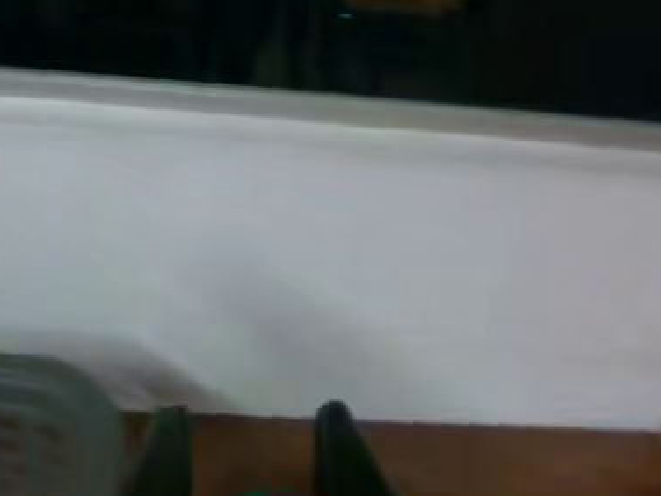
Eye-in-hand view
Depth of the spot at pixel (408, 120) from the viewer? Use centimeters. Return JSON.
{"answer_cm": 46.7}

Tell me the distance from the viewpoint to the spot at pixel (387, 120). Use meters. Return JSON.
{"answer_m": 0.463}

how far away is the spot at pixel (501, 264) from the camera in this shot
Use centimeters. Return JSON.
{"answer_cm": 56.6}

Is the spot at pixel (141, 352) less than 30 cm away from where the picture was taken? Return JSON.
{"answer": false}

